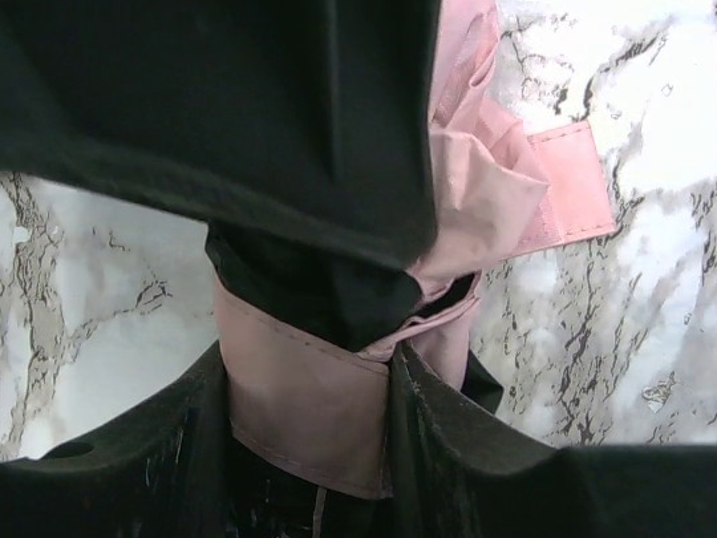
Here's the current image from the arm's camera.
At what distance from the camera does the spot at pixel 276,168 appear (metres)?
Approx. 0.069 m.
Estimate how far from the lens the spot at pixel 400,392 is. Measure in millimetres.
Approx. 113 mm.
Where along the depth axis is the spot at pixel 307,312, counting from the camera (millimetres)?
Approx. 108 mm.
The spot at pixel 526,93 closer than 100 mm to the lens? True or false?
False.
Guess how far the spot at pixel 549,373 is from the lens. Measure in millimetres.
Approx. 148 mm.
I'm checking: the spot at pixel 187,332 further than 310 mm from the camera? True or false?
False.
